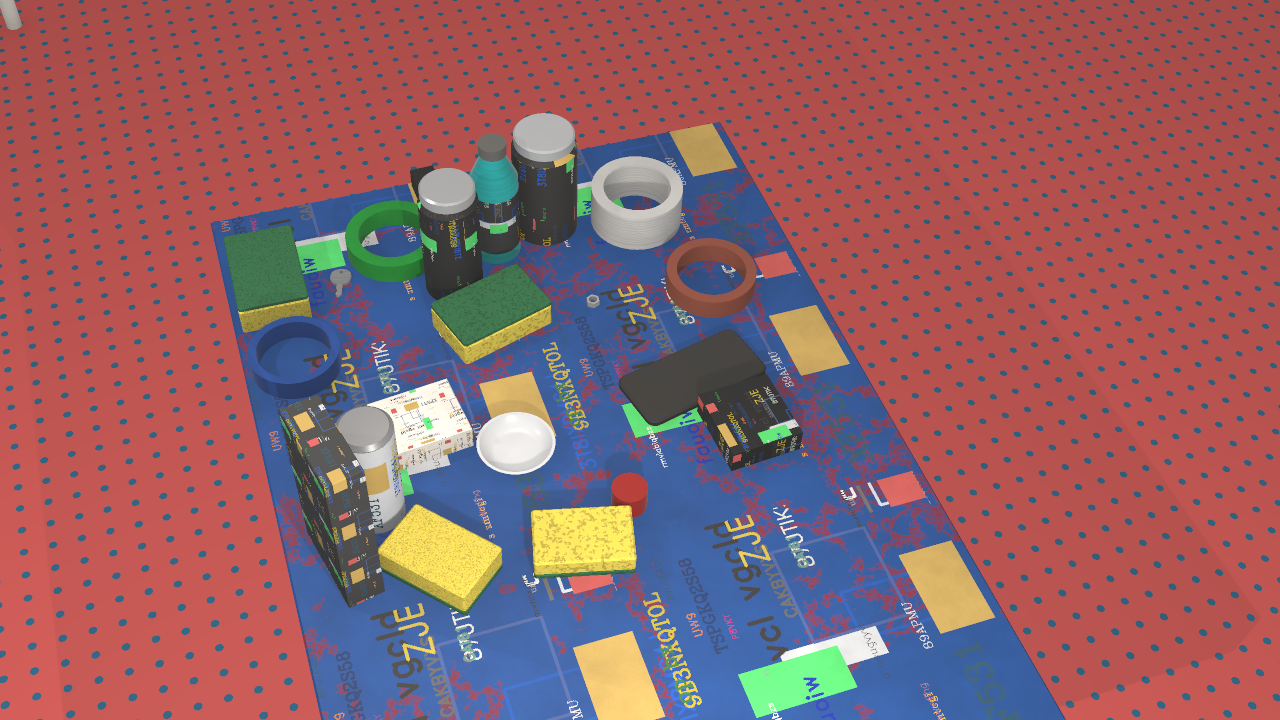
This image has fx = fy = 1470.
Looking at pixel column 369, row 181 and pixel column 449, row 343, the one further back is pixel column 369, row 181.
Of pixel column 623, row 57 and the box near column 427, row 423, the one nearer the lens is the box near column 427, row 423.
From the lens, the jar near column 449, row 231 is about 5 ft away.
Of pixel column 398, row 190 and pixel column 513, row 650, the shallower in depth is pixel column 513, row 650.
The distance from the camera to pixel column 353, row 576 is 4 ft.
Measured in 3D, the distance from pixel column 369, row 181 to the jar near column 449, row 231 is 4 ft.
Seen from the camera, pixel column 508, row 429 lies at a depth of 5 ft.
